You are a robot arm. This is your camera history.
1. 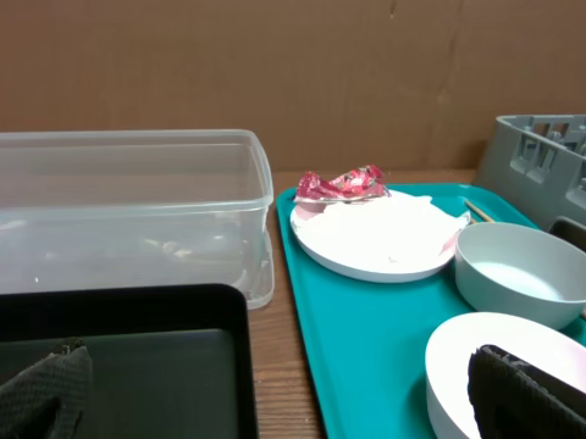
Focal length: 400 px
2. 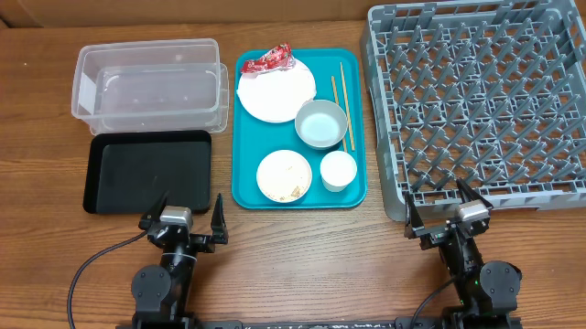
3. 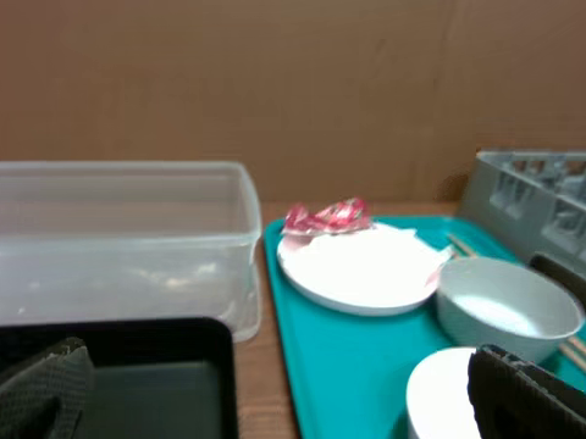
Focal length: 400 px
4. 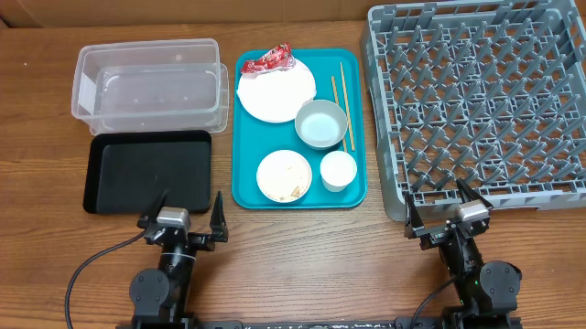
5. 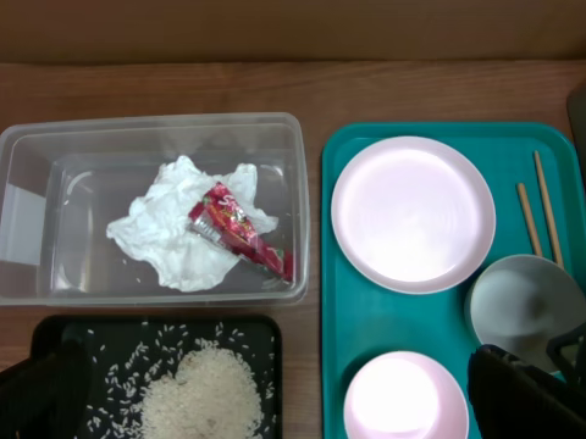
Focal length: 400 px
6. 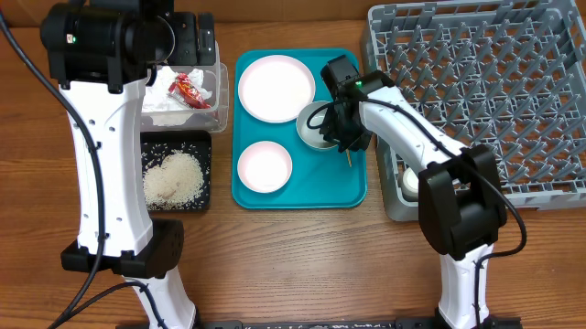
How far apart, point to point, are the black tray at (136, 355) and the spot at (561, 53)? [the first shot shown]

Roughly 27.4 inches.

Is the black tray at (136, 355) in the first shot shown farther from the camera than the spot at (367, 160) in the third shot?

Nope.

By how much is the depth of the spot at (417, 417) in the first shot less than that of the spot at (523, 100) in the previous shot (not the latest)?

9.8 inches.

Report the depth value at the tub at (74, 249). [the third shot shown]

Roughly 11.2 inches.

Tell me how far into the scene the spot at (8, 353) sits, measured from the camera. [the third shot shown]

Roughly 11.4 inches.

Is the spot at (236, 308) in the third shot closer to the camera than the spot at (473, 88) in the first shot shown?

Yep.

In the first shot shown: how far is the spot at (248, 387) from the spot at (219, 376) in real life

Roughly 1.7 inches.

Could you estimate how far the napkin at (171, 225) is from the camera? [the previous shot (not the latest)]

Roughly 17.9 inches.

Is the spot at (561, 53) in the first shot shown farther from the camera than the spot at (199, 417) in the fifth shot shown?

Yep.

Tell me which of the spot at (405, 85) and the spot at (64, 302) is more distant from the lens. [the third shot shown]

The spot at (405, 85).

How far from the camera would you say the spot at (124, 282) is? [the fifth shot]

Roughly 18.2 inches.

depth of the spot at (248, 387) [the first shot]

Roughly 9.9 inches.

